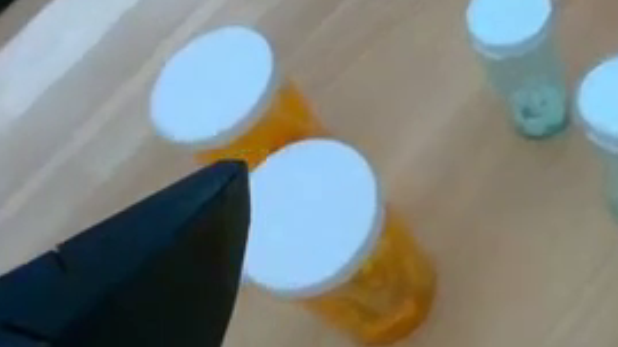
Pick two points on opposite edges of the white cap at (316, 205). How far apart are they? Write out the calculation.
Actual size ≈ 4.5 cm
Opposite edges: (309, 294), (322, 138)
Apparent size = √((322 − 309)² + (294 − 138)²) = 157 px
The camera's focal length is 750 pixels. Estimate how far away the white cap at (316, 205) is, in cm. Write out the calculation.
Distance = focal length × actual size / apparent size = 750 × 4.5 / 157 = 21.5 cm
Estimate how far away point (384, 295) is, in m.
0.217
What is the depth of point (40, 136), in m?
0.423
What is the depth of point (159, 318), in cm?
7.8
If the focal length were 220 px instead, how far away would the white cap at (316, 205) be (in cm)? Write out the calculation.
Distance = focal length × actual size / apparent size = 220 × 4.5 / 157 = 6.3 cm
